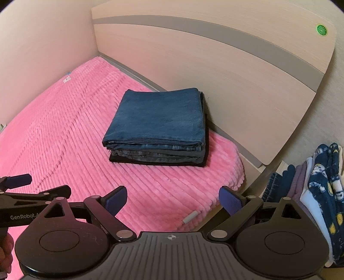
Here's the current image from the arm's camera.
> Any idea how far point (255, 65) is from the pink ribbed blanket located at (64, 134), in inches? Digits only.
33.8
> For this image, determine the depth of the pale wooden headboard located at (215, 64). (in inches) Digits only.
17.1
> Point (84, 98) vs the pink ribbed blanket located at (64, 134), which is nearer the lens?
pink ribbed blanket located at (64, 134)
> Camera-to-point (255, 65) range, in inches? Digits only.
12.7
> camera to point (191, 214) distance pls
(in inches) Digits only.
17.7
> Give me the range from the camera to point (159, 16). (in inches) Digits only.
19.1
